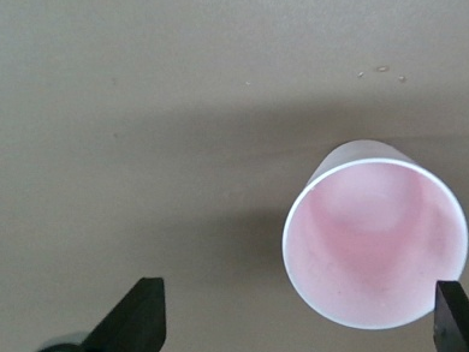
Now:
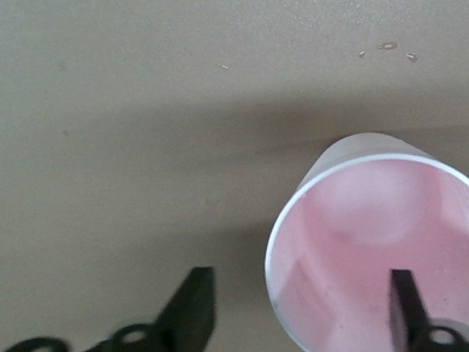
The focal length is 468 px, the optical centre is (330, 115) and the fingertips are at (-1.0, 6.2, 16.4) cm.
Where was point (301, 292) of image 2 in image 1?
[309, 266]
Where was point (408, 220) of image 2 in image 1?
[396, 212]
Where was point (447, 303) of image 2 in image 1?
[423, 275]
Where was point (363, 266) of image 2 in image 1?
[359, 247]
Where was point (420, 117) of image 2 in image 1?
[410, 126]
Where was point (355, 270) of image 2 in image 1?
[352, 250]
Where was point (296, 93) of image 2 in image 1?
[305, 105]
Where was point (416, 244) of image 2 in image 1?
[402, 232]
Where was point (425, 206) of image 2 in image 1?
[410, 202]
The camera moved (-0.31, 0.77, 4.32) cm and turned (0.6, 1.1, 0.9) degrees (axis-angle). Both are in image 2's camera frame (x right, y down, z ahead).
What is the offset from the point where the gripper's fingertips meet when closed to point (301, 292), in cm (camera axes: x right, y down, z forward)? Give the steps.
Same point in image 1: (309, 266)
Lens distortion: small
Without the rotation = (309, 266) rotated by (-0.6, -1.1, -0.9) degrees = (302, 272)
Shift in y = 272 − 292 = -20 px
Pixels from centre = 272 − 115 = 157 px
Depth = (focal length × move down − pixels from centre × move ahead) / shift = (468 × 0.77 − 157 × 4.32) / (-20) = (360.36 − 678.24) / (-20) = -317.88 / (-20) = 15.9 cm
Right of the camera = (x − centre x) × depth / focal length = (301 − 330) × 15.9 / 468 = -1.0 cm
Down from the camera = (y − centre y) × depth / focal length = (292 − 115) × 15.9 / 468 = 6.0 cm
Offset = (right, down, depth) − fingertips = (-1.0, 6.0, 15.9) − (-1.0, 6.2, 16.4) = (0.0, -0.2, -0.5) cm
Would closing now pinch that exact spot? yes
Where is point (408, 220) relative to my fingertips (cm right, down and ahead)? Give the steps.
Same point in image 1: (396, 212)
Lens distortion: small
Without the rotation = (396, 212) rotated by (-0.6, -1.1, -0.9) degrees = (389, 216)
Shift in x = 389 − 408 = -19 px
Pixels from centre = 389 − 330 = 59 px
Depth = (focal length × move right − pixels from centre × move ahead) / shift = (468 × (-0.31) − 59 × 4.32) / (-19) = (-145.08 − 254.88) / (-19) = -399.96 / (-19) = 21.1 cm
Right of the camera = (x − centre x) × depth / focal length = (408 − 330) × 21.1 / 468 = 3.5 cm
Down from the camera = (y − centre y) × depth / focal length = (220 − 115) × 21.1 / 468 = 4.7 cm
Offset = (right, down, depth) − fingertips = (3.5, 4.7, 21.1) − (-1.0, 6.2, 16.4) = (4.5, -1.5, 4.7) cm
Would closing now pinch that exact spot? no
